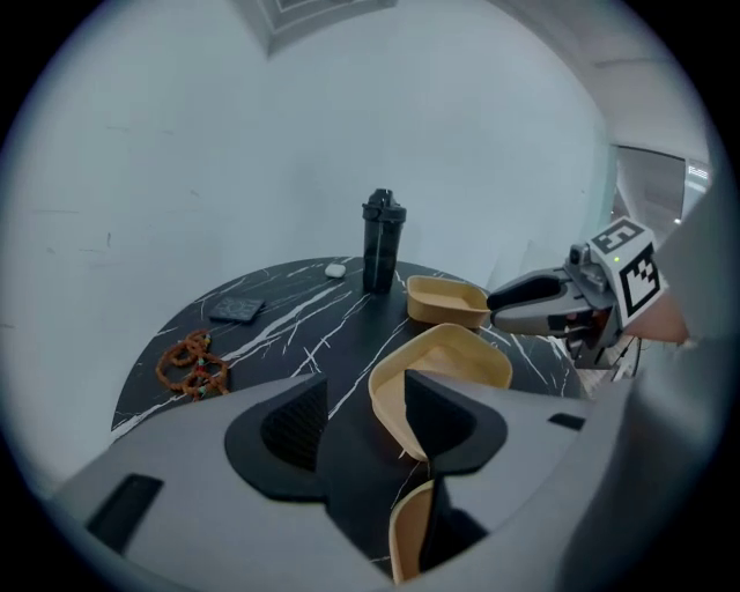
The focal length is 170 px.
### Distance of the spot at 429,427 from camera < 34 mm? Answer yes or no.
No.

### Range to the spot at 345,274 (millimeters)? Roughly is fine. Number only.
467

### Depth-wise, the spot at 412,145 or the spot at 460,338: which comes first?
spot at 460,338

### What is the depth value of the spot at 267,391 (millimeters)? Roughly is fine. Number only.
63

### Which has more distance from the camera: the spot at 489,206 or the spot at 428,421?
spot at 489,206

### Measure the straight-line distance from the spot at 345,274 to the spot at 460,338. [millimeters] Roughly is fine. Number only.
340

